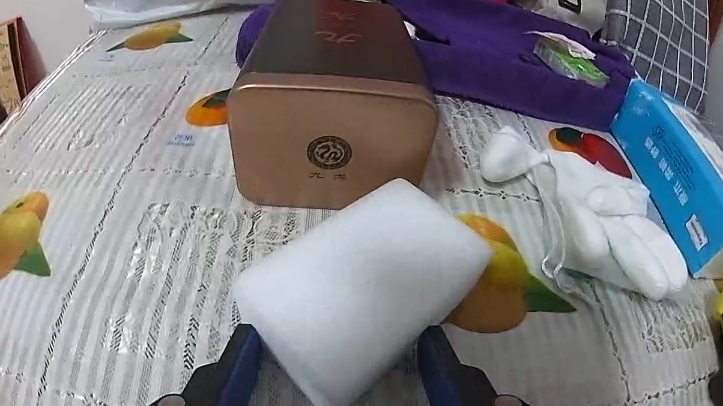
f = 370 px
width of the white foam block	5.0 cm
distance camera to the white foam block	11.5 cm
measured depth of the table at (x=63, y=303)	12.6 cm
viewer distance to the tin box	13.3 cm
